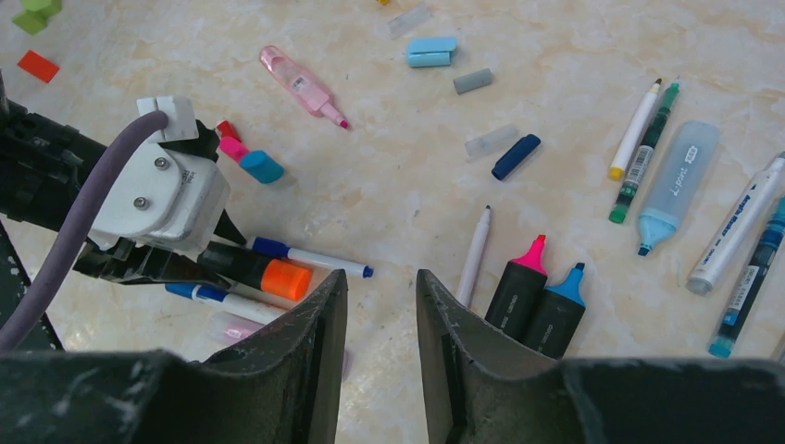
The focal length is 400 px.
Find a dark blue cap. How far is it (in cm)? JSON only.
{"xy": [527, 143], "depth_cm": 30.0}
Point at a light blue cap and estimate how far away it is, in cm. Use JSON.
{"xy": [257, 162], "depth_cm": 33.5}
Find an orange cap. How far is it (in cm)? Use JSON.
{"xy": [284, 277], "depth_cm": 30.8}
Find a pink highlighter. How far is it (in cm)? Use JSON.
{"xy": [309, 92], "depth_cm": 36.6}
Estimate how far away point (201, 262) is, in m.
0.340
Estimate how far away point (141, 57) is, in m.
0.468
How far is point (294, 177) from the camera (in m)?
0.357
